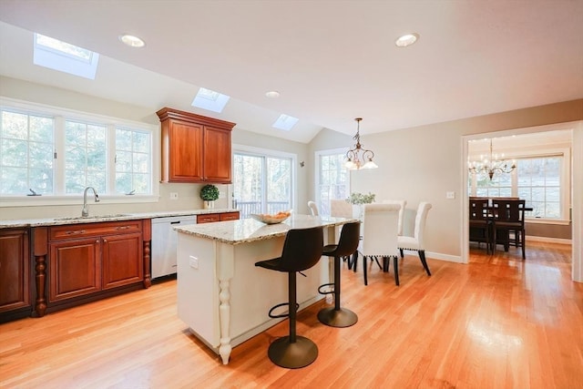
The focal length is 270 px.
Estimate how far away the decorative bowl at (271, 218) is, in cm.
239.3
